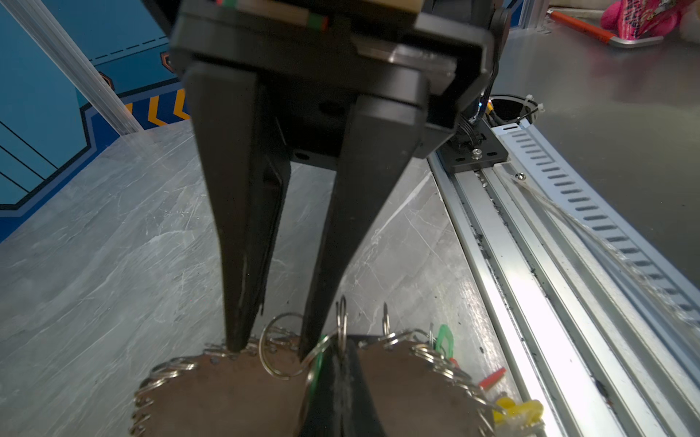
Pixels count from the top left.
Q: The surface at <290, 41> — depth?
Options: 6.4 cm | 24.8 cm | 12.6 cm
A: 6.4 cm
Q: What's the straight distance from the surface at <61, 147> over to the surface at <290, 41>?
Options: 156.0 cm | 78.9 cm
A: 78.9 cm
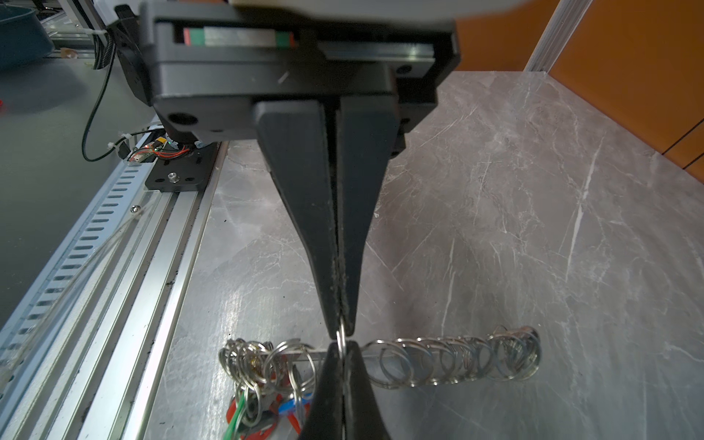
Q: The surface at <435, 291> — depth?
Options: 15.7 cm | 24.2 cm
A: 24.2 cm
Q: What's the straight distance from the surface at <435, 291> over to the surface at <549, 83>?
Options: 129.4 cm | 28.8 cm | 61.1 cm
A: 61.1 cm
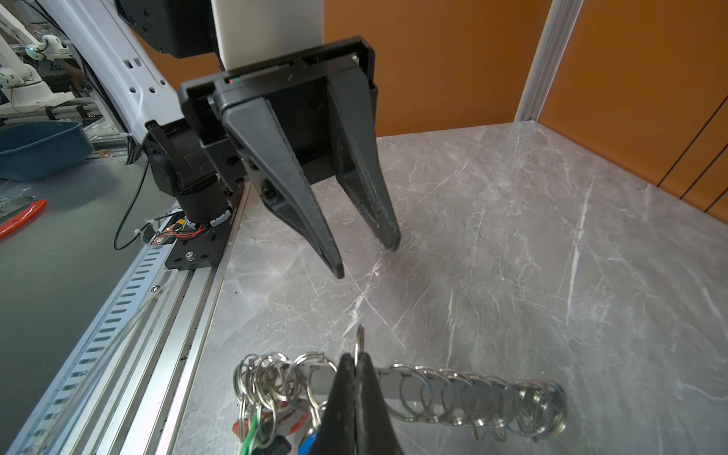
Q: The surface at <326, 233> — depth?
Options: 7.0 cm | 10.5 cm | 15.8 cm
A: 10.5 cm
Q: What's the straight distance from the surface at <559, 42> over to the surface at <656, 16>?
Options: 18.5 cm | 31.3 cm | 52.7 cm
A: 18.5 cm
